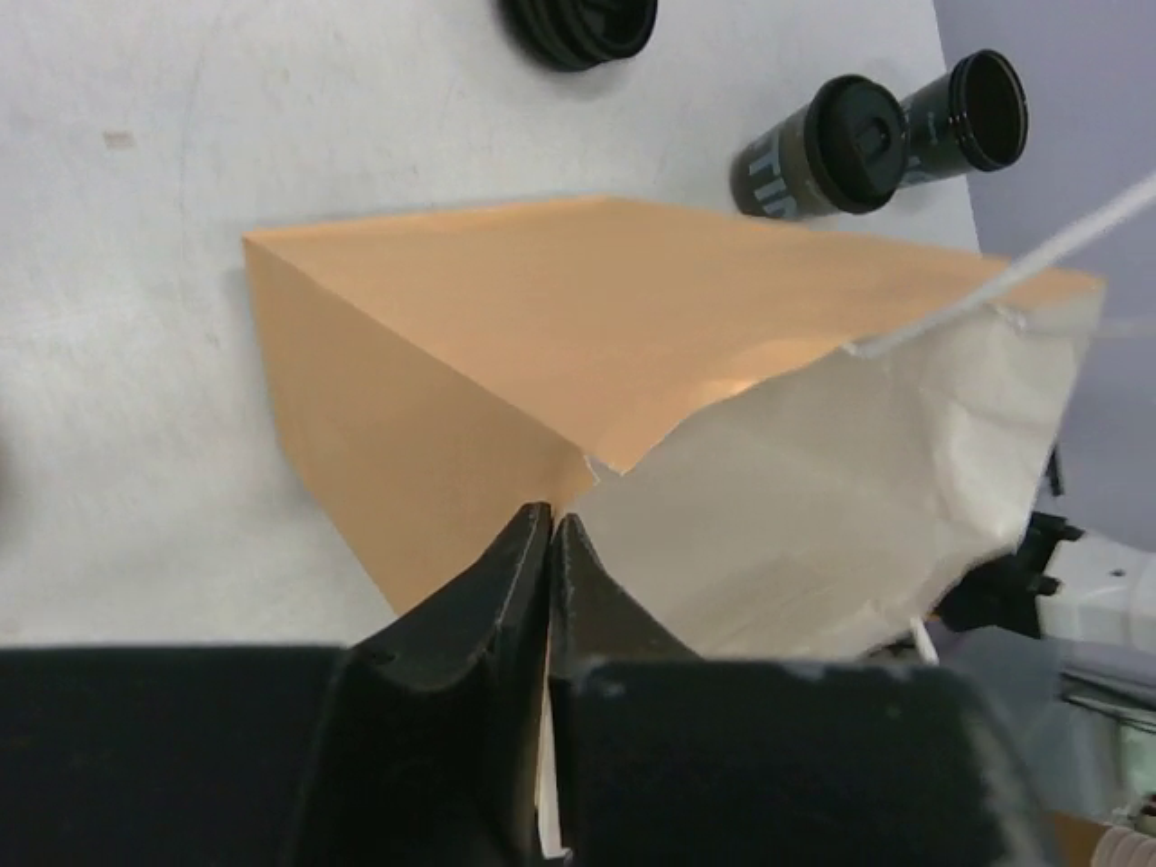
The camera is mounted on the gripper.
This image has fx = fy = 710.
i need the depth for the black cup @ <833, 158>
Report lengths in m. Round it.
approximately 0.45 m
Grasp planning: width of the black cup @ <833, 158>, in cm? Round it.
approximately 11 cm
